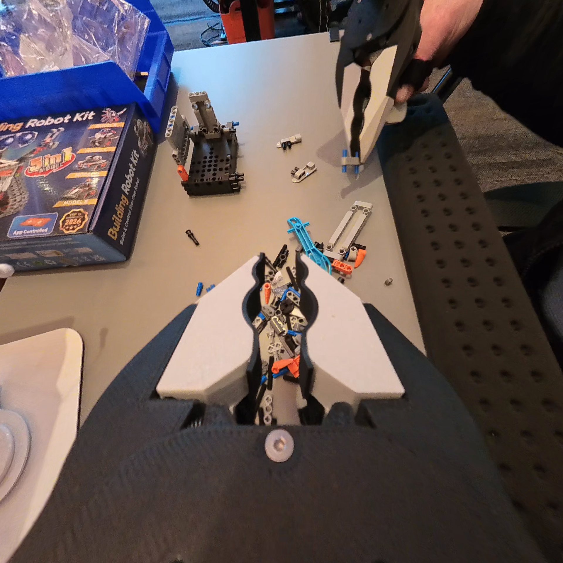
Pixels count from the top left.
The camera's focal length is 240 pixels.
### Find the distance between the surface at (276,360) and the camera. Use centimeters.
23.4 cm

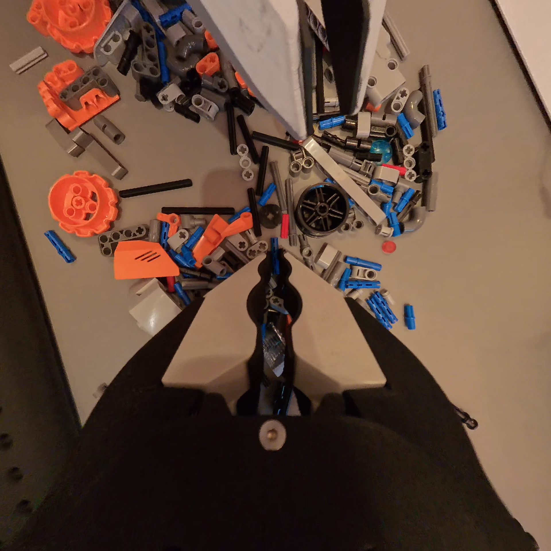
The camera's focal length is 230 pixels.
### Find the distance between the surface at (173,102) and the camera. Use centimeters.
14.6 cm

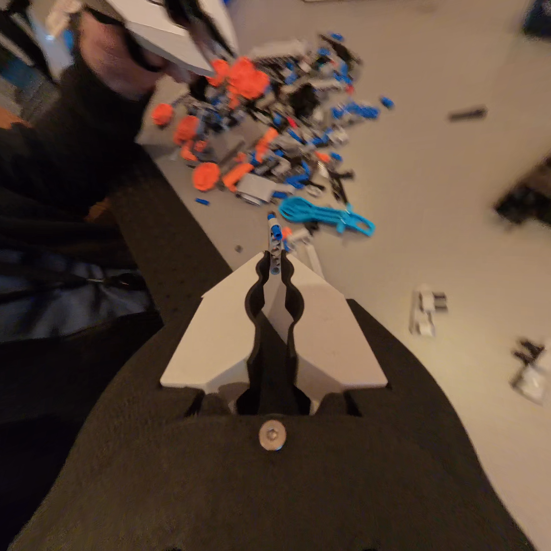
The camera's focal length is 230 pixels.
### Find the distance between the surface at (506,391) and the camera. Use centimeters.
14.9 cm

